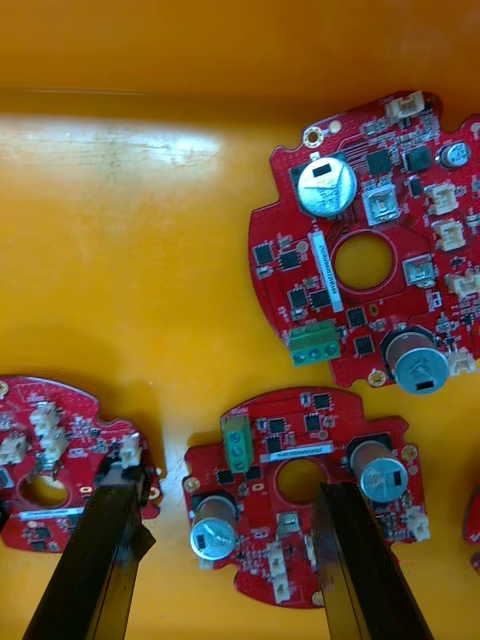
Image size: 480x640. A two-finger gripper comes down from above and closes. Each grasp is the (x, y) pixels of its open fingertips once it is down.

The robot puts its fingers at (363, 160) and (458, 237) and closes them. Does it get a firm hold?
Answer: No

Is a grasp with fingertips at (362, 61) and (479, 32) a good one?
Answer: No

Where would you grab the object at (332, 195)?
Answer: [[304, 126], [341, 246]]

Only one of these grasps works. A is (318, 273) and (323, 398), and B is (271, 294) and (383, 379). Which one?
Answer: A

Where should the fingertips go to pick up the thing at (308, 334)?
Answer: [[307, 296], [318, 380]]

